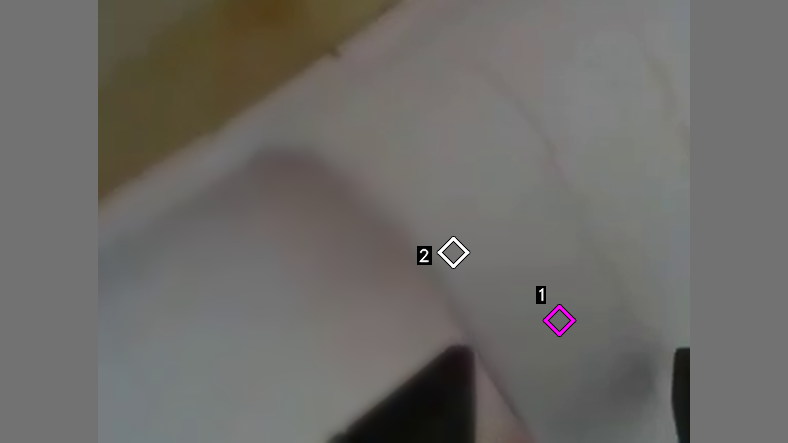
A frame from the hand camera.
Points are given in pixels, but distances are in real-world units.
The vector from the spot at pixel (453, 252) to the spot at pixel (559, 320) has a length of 2.3 cm.
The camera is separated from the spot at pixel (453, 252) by 11.2 cm.
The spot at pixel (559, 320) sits 11.6 cm from the camera.
